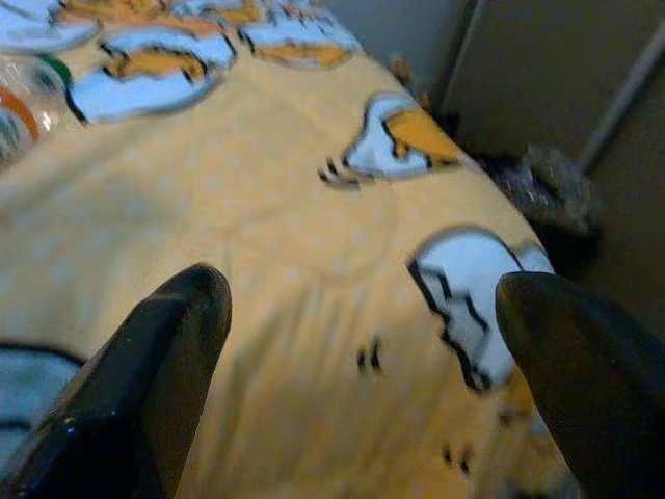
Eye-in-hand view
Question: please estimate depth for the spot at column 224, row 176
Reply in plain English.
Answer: The spot at column 224, row 176 lies at roughly 0.298 metres from the camera.

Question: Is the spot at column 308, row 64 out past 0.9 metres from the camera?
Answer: Nope.

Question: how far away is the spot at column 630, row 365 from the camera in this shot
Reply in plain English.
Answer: In camera coordinates, the spot at column 630, row 365 has a depth of 0.064 metres.

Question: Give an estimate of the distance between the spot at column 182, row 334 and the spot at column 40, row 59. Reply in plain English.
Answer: Measured point to point, the spot at column 182, row 334 and the spot at column 40, row 59 are 0.437 metres apart.

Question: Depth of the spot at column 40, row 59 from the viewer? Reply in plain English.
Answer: Judging by eye, the spot at column 40, row 59 is 0.386 metres from the camera.

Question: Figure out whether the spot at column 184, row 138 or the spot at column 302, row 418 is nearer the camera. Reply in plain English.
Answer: Looking at the spot at column 302, row 418 and the spot at column 184, row 138, the camera sits closer to the spot at column 302, row 418.

